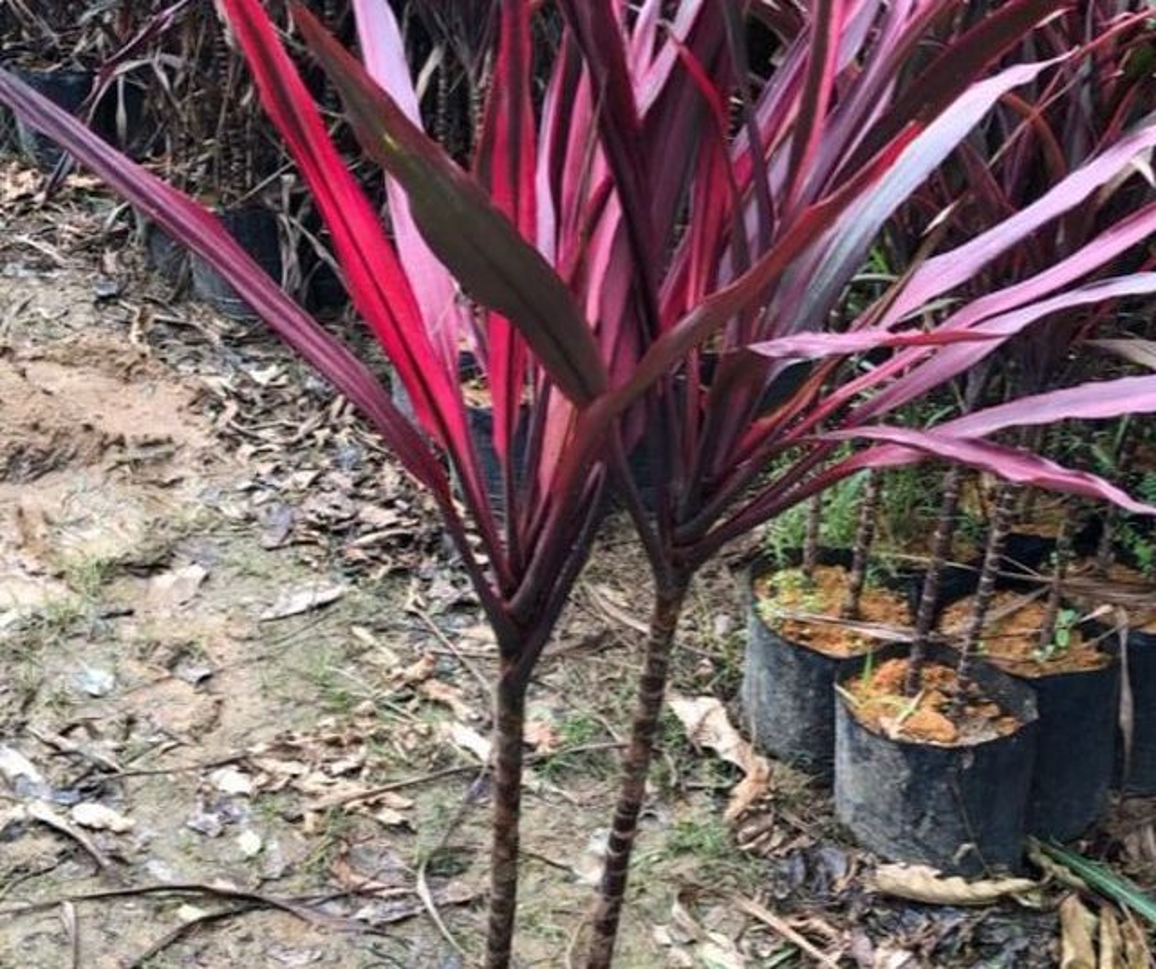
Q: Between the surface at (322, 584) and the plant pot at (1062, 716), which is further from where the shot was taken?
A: In terms of distance to the camera, between the plant pot at (1062, 716) and the surface at (322, 584) the larger belongs to the surface at (322, 584).
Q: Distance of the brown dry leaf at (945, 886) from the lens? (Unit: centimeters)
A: The distance between the lens and the brown dry leaf at (945, 886) is 220.5 cm.
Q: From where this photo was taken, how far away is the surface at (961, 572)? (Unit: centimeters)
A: From where the picture was taken, the surface at (961, 572) is about 249.9 cm away.
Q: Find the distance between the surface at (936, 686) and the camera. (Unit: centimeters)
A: Along the camera's viewing axis, the surface at (936, 686) is 230.8 cm out.
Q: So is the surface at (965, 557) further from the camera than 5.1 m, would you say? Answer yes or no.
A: no
